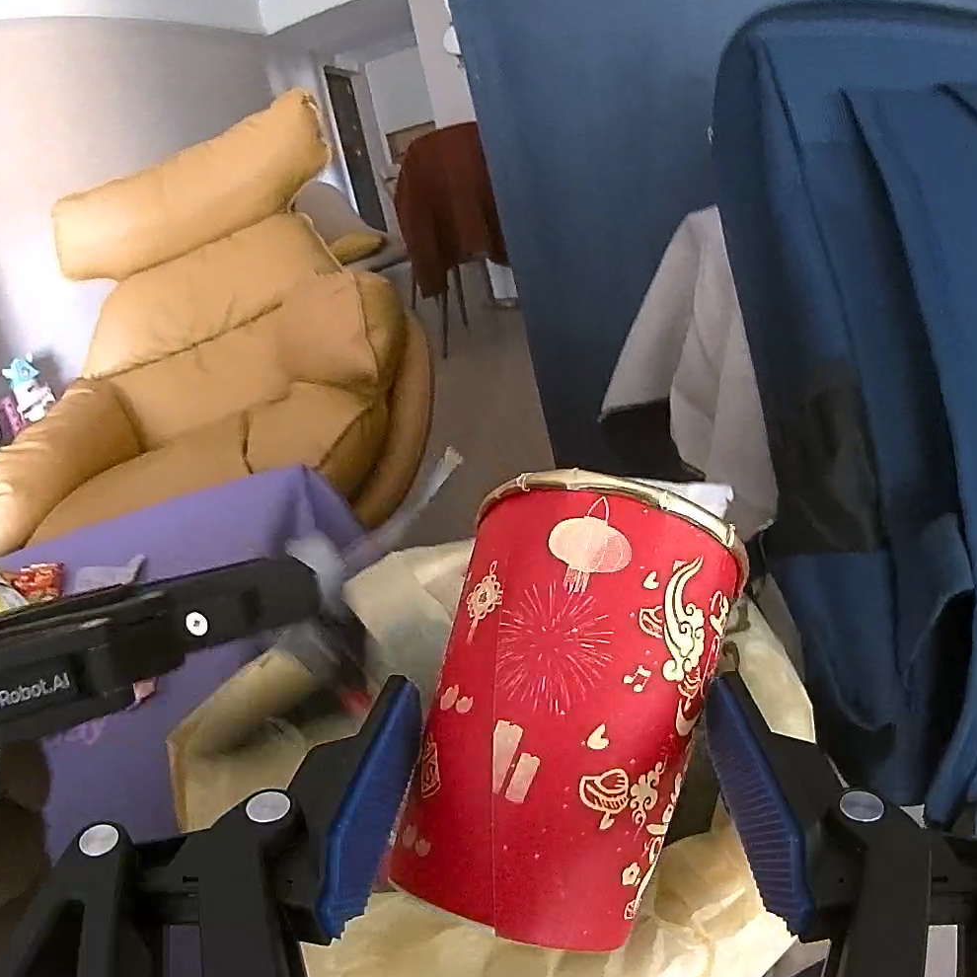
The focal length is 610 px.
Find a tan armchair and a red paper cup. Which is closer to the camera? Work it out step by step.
Tan armchair: pixel (235, 354), depth ≈ 96.8 cm
Red paper cup: pixel (602, 586), depth ≈ 10.4 cm
Compare the depths: 10.4 < 96.8
Answer: red paper cup
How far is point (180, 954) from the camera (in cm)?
17.1
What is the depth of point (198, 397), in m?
0.94
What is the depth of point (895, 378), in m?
0.19
